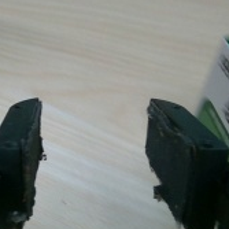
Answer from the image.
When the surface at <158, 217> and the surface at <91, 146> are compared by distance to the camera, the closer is the surface at <158, 217>.
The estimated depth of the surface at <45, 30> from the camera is 254 mm.
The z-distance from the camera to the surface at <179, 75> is 225 mm.
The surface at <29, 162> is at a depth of 75 mm.
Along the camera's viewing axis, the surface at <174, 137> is 84 mm out.
